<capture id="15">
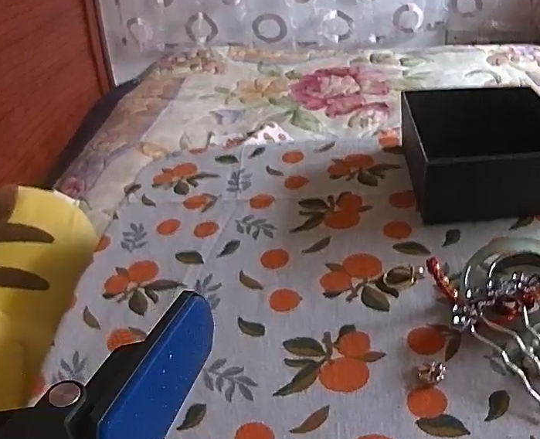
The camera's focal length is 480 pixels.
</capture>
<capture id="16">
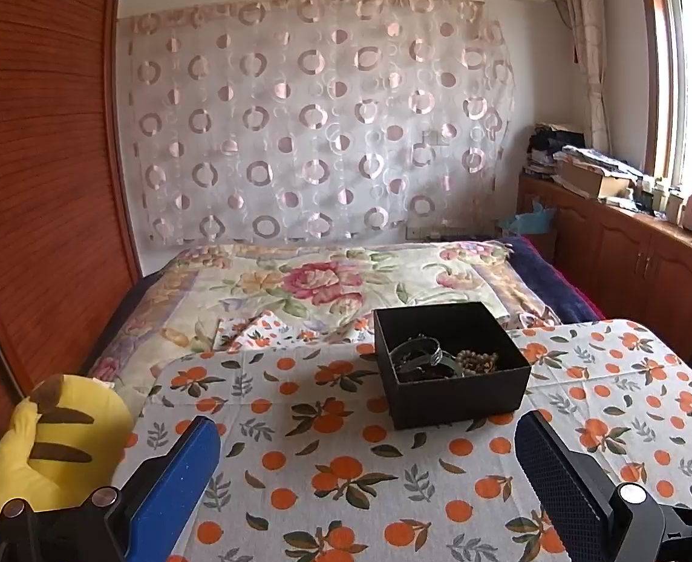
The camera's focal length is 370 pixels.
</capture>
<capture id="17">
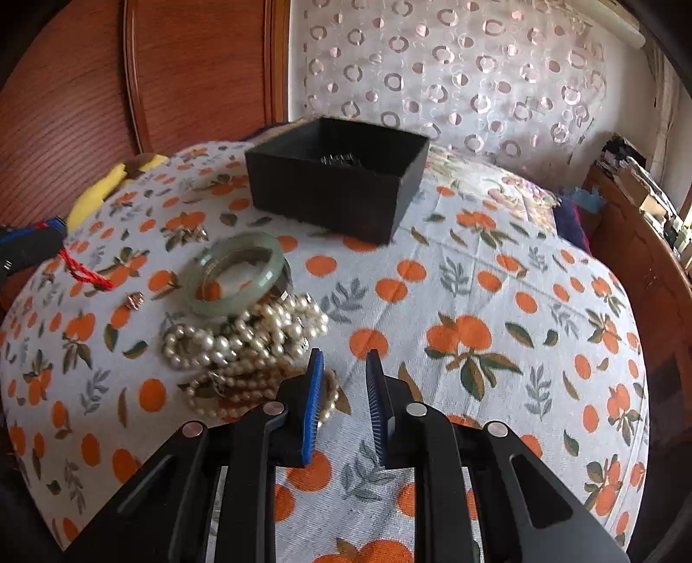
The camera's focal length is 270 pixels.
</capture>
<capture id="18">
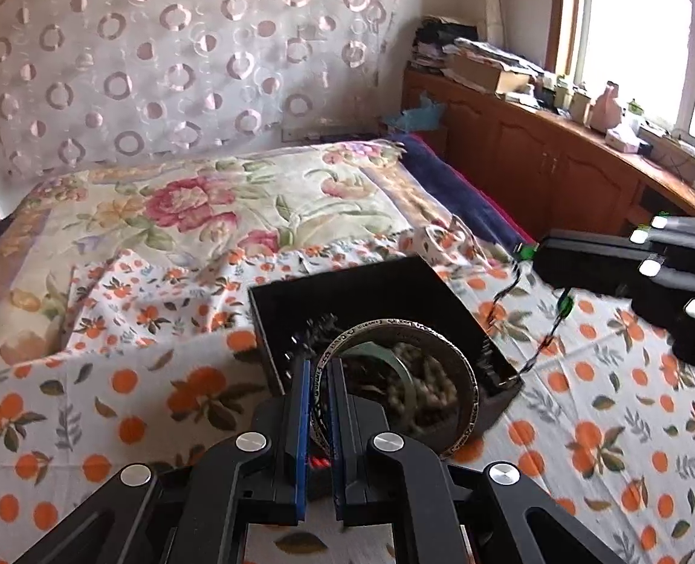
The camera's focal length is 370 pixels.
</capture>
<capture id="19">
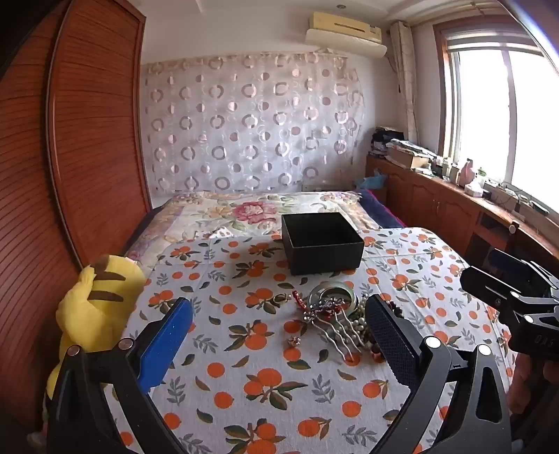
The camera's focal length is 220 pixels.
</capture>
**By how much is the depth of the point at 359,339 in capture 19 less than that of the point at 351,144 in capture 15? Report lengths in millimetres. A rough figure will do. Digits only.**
212

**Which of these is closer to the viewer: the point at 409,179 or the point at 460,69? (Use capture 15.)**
point at 409,179

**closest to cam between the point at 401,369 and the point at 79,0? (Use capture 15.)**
point at 401,369

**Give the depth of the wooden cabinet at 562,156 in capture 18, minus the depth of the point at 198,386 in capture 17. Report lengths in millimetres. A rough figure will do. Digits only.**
1107

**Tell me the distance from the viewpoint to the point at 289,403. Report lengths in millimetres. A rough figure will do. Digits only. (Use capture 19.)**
176

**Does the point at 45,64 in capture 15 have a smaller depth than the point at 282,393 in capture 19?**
no

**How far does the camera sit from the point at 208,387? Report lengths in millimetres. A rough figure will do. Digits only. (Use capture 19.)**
188

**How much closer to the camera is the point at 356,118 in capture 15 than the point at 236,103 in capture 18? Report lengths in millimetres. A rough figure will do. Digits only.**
652

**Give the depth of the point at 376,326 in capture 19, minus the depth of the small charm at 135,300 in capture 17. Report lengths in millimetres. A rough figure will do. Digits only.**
-60

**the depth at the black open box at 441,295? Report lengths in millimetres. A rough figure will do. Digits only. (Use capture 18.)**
250

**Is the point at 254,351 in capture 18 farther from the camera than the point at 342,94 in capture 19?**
no

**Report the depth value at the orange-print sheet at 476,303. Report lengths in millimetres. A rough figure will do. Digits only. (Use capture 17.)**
166

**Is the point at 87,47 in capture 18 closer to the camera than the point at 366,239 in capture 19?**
no

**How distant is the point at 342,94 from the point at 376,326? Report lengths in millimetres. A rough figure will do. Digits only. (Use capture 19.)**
2381

